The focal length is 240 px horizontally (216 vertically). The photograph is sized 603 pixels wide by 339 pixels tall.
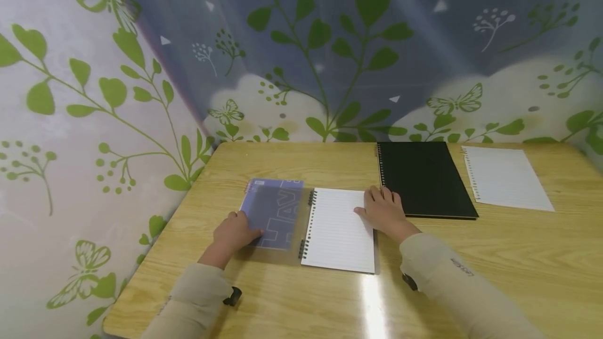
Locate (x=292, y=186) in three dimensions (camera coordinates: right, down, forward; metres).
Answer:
(-0.023, 0.050, 0.621)

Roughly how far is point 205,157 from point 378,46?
58.5 centimetres

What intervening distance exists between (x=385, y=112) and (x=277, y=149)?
1.123 feet

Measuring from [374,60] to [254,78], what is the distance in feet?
0.95

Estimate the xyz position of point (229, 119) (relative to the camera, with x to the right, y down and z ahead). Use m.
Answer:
(-0.222, -0.174, 0.735)

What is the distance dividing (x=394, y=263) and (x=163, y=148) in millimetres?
588

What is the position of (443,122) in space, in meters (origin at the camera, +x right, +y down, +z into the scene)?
(0.368, -0.135, 0.616)

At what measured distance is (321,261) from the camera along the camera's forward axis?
0.46 meters

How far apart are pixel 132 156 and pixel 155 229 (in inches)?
8.08

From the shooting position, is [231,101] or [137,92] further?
[231,101]

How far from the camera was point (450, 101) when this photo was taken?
1.795ft

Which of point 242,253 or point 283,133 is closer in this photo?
point 242,253

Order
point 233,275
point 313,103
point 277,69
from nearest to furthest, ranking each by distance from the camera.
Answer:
point 233,275 → point 277,69 → point 313,103

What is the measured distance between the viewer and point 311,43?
1.667ft

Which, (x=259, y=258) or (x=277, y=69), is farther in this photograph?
(x=277, y=69)

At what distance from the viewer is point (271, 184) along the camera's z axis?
0.64 metres

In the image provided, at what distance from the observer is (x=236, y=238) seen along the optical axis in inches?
16.88

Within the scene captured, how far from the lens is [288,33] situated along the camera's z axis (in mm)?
494

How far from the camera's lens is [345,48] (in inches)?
19.55

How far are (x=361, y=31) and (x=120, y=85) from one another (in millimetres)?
496

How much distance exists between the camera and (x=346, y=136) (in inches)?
28.03

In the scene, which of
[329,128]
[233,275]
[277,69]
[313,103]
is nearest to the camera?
[233,275]

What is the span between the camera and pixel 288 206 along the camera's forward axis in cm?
58.0
